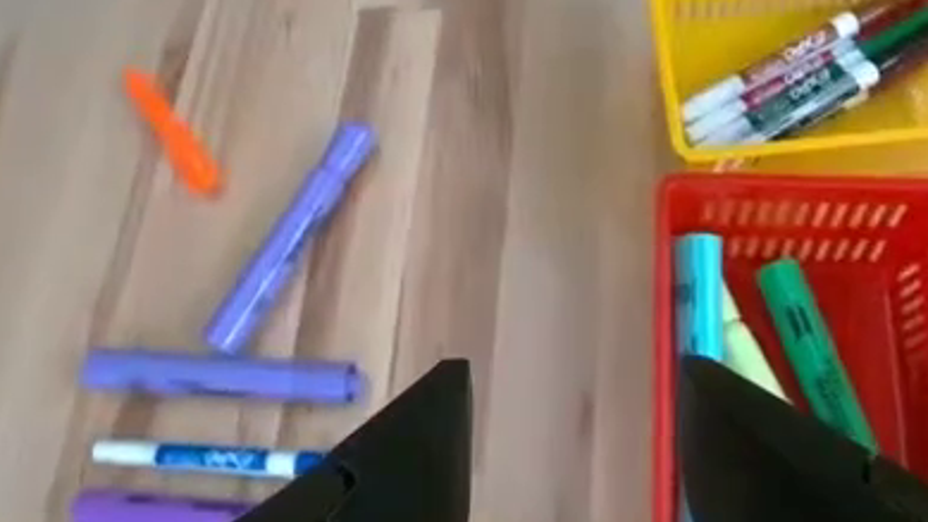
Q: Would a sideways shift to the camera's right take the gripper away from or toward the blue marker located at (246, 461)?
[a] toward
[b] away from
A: [b] away from
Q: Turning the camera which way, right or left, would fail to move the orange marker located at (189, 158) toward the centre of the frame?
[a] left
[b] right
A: [b] right
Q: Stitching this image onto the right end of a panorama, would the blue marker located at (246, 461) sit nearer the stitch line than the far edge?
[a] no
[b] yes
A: [b] yes
